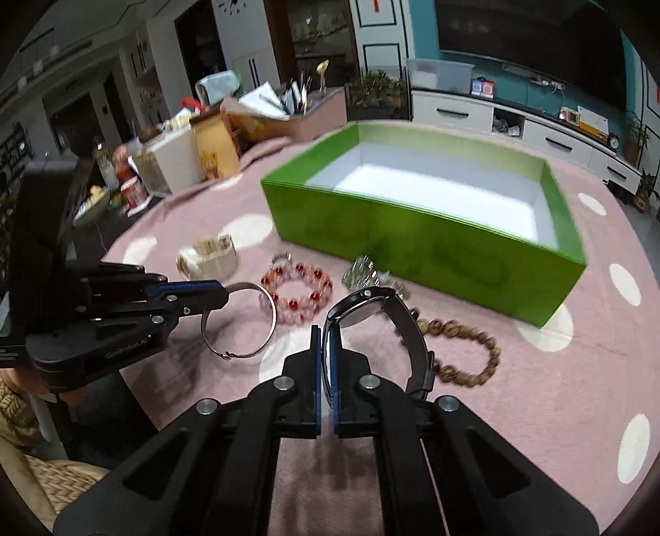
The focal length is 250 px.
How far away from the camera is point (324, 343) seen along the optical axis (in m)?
0.11

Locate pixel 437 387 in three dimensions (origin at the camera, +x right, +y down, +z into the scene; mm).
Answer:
(73, 79, 142)

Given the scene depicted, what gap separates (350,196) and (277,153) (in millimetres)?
371

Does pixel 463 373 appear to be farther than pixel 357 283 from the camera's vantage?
No

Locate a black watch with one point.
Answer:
(363,304)

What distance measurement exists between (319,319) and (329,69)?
3.87 metres

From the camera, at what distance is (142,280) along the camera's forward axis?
0.485ft

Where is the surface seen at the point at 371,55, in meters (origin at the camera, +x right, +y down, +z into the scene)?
(0.377, -1.767, 1.541)

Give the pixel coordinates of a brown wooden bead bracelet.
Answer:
(466, 351)

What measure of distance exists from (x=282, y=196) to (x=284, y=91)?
1.815 feet

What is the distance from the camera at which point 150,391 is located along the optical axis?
16.1cm

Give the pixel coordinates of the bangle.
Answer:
(269, 319)

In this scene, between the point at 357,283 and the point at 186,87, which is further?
the point at 186,87

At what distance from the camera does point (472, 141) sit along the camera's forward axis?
0.25 meters

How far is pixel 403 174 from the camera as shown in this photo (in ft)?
1.11

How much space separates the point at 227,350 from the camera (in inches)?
7.29

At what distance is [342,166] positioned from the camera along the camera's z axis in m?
0.33

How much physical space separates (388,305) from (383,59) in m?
2.26

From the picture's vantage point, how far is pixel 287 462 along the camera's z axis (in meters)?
0.12

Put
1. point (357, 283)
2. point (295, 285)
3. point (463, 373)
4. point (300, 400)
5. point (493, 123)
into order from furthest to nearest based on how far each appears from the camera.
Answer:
point (493, 123) > point (295, 285) > point (357, 283) > point (463, 373) > point (300, 400)
